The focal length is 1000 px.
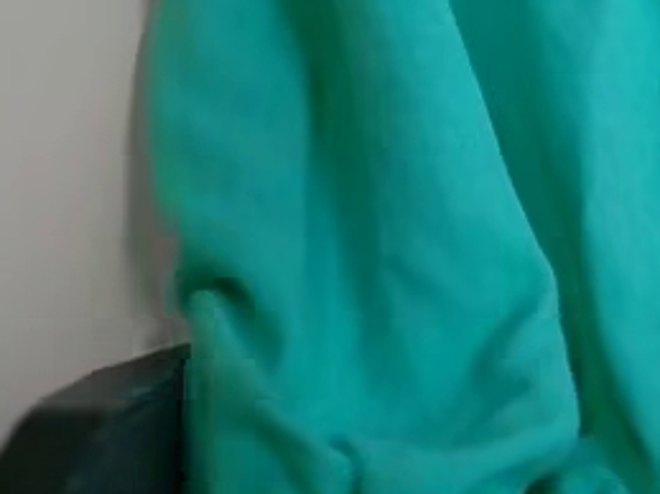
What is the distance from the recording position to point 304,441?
8.1cm

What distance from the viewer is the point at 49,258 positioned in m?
0.100

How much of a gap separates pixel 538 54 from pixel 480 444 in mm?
40

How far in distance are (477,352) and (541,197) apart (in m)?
0.018

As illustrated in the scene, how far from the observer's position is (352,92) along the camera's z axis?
0.304 feet

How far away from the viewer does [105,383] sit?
79mm

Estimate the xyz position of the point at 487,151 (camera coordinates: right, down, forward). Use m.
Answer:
(0.015, -0.009, 0.091)

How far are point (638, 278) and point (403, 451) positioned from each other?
2.9 cm

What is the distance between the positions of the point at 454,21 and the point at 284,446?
0.049 meters

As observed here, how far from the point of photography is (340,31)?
9.5 cm

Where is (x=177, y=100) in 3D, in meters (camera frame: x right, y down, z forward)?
(-0.014, -0.014, 0.098)

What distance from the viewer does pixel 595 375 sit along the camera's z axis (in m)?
0.090

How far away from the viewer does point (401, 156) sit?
0.089 meters

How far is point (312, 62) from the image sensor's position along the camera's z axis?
0.318 ft

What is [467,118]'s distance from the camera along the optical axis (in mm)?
91

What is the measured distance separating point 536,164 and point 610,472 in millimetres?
31

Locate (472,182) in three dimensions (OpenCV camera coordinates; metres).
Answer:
(0.013, -0.006, 0.089)

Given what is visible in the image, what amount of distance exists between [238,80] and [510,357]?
0.037 m
